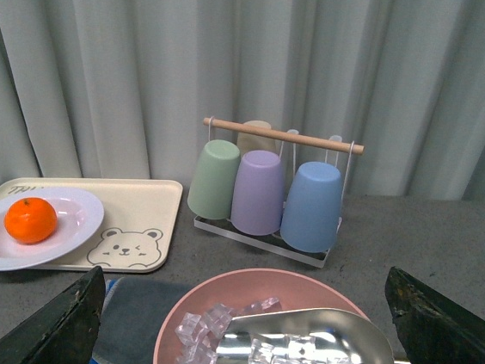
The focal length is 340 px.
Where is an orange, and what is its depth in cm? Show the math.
Location: (31, 218)
Edges: (14, 237), (48, 202)
Size in pixels = √((48 - 14)² + (237 - 202)²) = 49 px
Real size ≈ 7.4 cm
Distance = focal length × real size / size in pixels = 340 × 7.4 / 49 = 51.3 cm
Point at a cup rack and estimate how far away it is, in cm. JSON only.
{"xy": [272, 243], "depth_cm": 54.1}
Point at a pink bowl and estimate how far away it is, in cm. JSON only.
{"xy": [237, 288], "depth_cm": 37.1}
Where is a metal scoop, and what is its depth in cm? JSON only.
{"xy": [340, 331], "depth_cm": 29.9}
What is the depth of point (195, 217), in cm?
63.8
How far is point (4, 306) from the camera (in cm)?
45.5
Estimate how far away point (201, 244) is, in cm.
56.7
